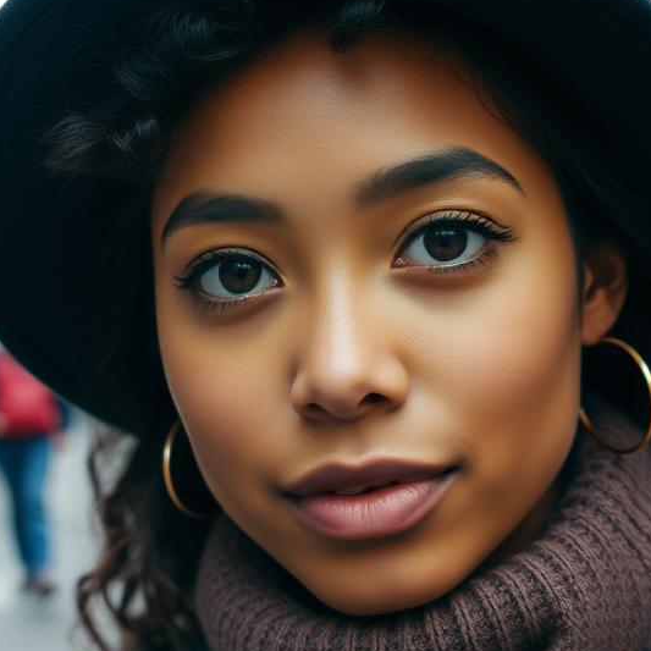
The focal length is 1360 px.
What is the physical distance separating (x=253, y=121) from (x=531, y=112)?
0.31 m

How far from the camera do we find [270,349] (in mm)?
1436

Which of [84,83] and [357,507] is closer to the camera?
[357,507]

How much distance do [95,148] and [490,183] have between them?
0.48m

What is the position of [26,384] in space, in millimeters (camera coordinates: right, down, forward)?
(-2032, 398, 9379)

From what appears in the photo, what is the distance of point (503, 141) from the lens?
4.85 ft

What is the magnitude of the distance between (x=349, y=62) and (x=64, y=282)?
0.62 meters

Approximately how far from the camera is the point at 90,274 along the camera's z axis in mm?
1893

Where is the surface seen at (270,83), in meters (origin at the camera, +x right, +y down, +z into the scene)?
(-0.06, -0.26, 1.48)

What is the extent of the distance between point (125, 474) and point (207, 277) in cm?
63

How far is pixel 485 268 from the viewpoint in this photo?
144 centimetres

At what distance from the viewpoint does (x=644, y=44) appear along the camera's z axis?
1.48 meters

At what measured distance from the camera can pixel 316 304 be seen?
4.65ft

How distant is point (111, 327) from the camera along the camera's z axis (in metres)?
1.91

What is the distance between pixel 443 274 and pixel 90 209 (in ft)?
2.00

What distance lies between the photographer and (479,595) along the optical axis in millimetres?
1391

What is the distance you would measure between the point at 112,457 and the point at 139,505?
0.93 ft

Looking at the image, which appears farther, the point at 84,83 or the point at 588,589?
the point at 84,83

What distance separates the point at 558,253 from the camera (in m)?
1.50

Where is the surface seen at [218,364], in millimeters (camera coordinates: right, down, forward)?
(-115, 42, 1467)
